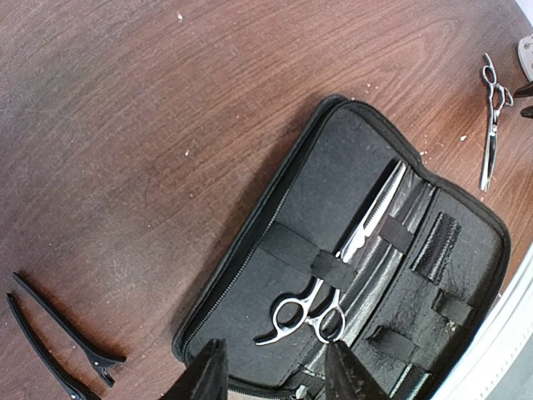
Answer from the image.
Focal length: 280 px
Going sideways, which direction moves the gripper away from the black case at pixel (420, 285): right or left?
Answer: Left.
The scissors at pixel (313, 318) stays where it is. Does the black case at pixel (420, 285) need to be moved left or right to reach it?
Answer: Left.
